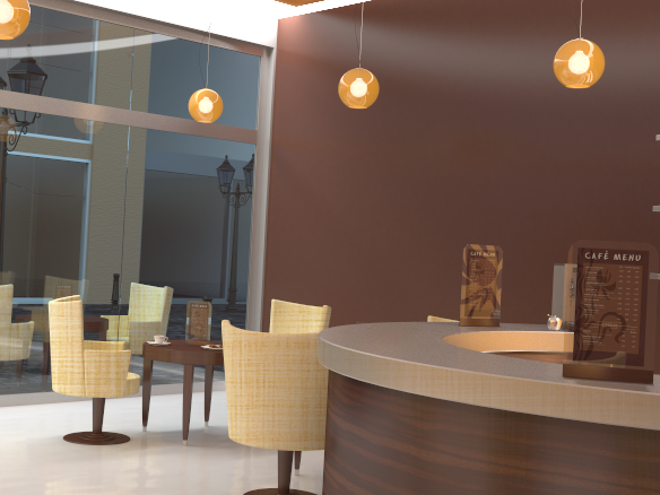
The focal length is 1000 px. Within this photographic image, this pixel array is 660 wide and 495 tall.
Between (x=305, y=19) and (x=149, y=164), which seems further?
(x=305, y=19)

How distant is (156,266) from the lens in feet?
30.8

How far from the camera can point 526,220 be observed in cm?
782

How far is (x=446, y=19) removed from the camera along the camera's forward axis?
8623mm

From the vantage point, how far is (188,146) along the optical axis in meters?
9.60

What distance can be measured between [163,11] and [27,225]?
2.39 meters

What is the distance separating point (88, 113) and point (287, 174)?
2169 millimetres

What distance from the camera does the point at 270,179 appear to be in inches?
403

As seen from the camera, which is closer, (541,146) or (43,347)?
(541,146)

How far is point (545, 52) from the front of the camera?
304 inches

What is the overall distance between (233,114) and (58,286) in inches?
101

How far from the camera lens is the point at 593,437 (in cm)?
288

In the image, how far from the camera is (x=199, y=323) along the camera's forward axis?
7.60m

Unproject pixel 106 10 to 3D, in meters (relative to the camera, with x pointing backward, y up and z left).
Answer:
(-8.90, 2.12, 2.00)

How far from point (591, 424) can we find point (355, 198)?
6.57 meters

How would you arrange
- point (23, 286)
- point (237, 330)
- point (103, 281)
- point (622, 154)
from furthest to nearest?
point (103, 281) → point (23, 286) → point (622, 154) → point (237, 330)

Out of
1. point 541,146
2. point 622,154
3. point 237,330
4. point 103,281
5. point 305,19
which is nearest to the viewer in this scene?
point 237,330

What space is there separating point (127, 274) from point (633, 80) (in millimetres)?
4732

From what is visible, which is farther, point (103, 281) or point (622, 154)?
point (103, 281)

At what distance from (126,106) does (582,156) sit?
4132 mm

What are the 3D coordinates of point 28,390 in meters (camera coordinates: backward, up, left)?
(-8.50, -1.22, 2.58)

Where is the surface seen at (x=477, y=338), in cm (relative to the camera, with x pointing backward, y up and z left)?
(-475, -43, -69)

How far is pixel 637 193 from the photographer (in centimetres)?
686
